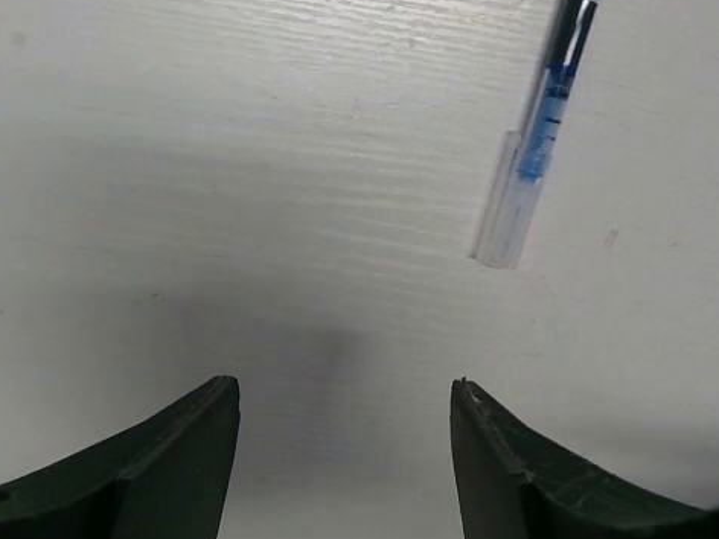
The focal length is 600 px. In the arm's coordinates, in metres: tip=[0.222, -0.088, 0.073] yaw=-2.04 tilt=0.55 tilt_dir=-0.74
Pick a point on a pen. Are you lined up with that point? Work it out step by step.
Pen: pixel (524, 157)
Where the gripper would land: (320, 308)
Gap right in the image ≈ 0.066 m
Gap up in the image ≈ 0.050 m
Image right, in the arm's axes = (cos(yaw), sin(yaw)) = (cos(-2.04), sin(-2.04)) = (-0.452, -0.892)
Image up, in the arm's axes = (-sin(yaw), cos(yaw)) = (0.892, -0.452)
Move = gap right * image right + gap up * image up = 0.066 * (-0.452, -0.892) + 0.050 * (0.892, -0.452) = (0.015, -0.081) m
New position = tip + move = (0.222, -0.088) + (0.015, -0.081) = (0.237, -0.169) m
Distance to move = sqrt(0.015^2 + (-0.081)^2) = 0.082 m
Lined up (within 0.02 m)? 0.082 >= 0.02, so no
